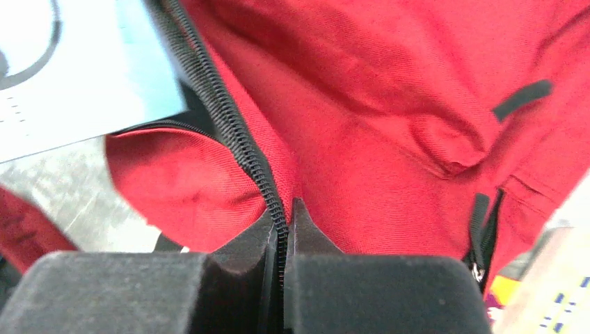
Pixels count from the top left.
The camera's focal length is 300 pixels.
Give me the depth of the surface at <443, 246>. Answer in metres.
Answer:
That's 0.24 metres.
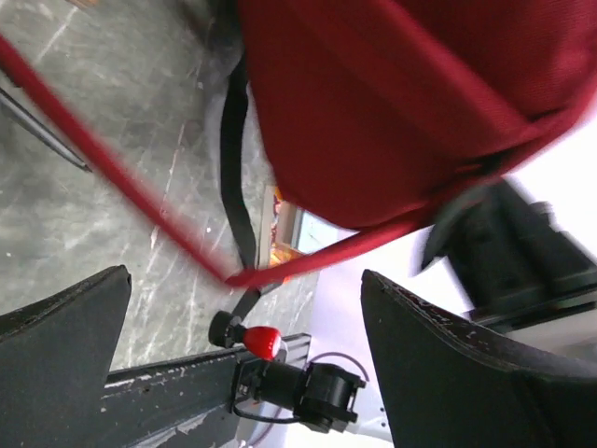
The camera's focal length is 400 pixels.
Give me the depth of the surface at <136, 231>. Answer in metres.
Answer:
That's 0.31 metres.
